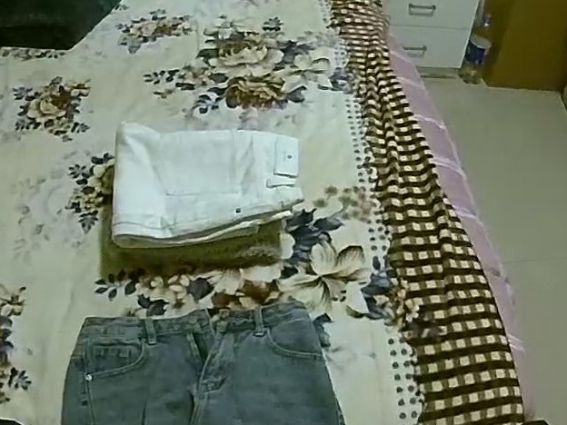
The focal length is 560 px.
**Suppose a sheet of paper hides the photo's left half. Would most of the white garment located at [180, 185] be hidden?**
yes

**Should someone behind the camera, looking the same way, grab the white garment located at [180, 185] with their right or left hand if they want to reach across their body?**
right

